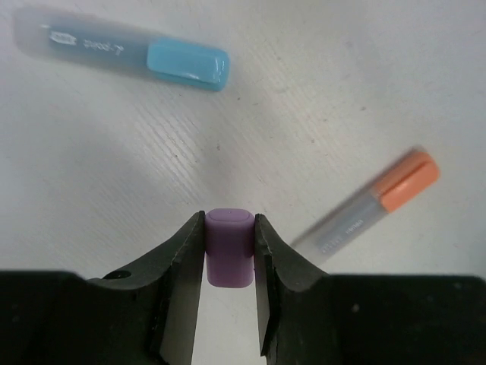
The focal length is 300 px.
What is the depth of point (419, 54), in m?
0.185
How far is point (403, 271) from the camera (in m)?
0.246
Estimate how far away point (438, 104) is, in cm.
19.7
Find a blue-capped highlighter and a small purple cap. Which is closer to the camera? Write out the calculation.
Blue-capped highlighter: pixel (124, 53), depth ≈ 16.4 cm
Small purple cap: pixel (230, 245), depth ≈ 13.1 cm
Comparison: 13.1 < 16.4
Closer to the camera: small purple cap
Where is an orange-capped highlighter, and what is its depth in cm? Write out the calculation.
Position in the image: (367, 205)
Endpoints: (355, 192), (376, 221)
Apparent size = √((376 − 355)² + (221 − 192)²) = 36 px
Actual size ≈ 2.5 cm
Depth = focal length × actual size ÷ apparent size = 300 × 2.5 ÷ 36 = 20.8 cm
